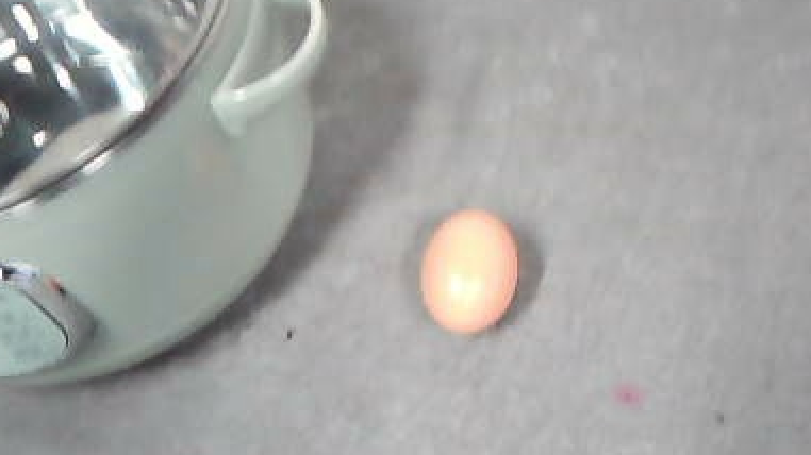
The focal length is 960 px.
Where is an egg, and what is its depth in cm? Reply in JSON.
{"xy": [469, 271], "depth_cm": 41.1}
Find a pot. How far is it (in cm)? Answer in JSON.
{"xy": [11, 111], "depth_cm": 48.8}
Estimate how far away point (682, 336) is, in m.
0.41
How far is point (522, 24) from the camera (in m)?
0.52
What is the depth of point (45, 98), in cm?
49.4
